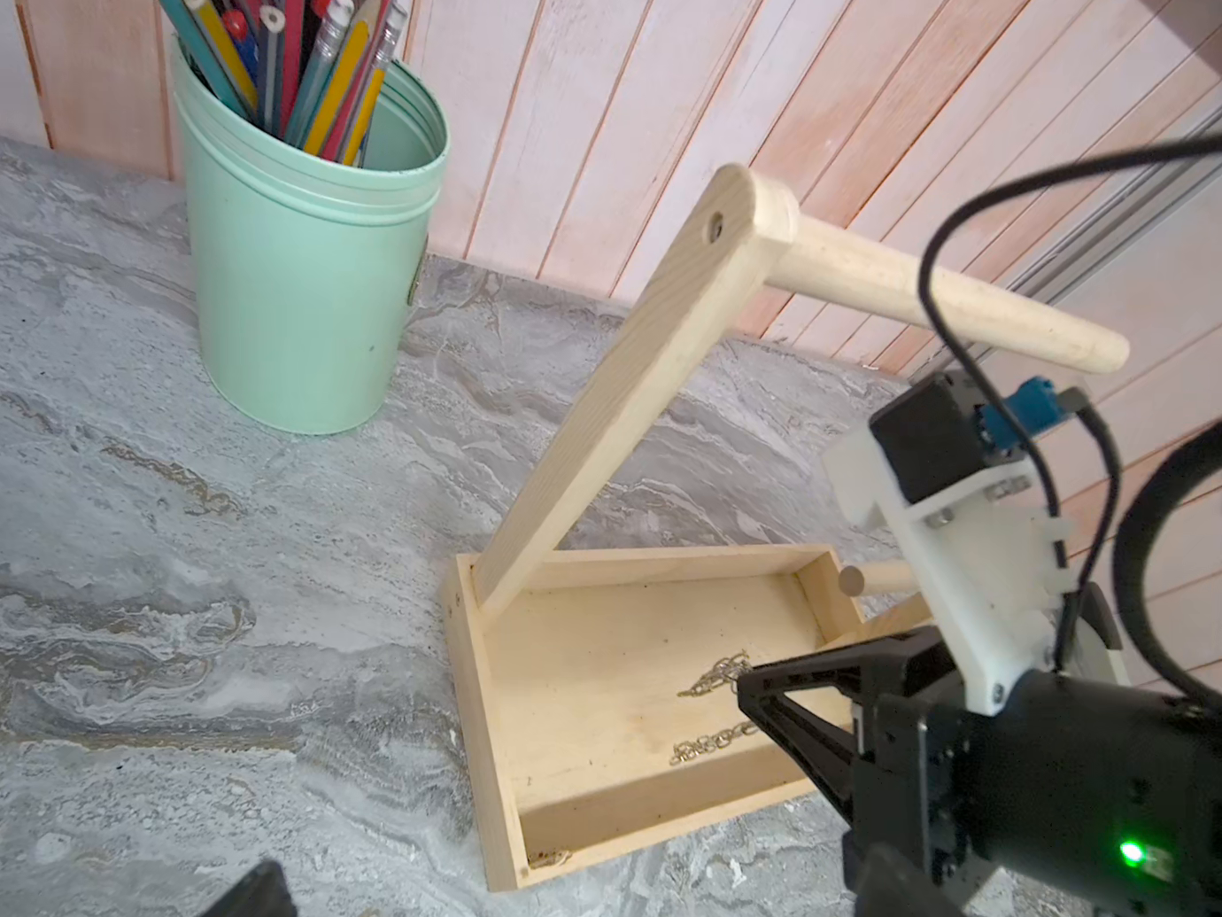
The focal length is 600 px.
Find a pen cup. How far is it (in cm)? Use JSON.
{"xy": [307, 230], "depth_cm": 24.5}
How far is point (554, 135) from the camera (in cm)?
43.6
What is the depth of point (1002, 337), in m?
0.196
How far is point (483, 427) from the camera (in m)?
0.405
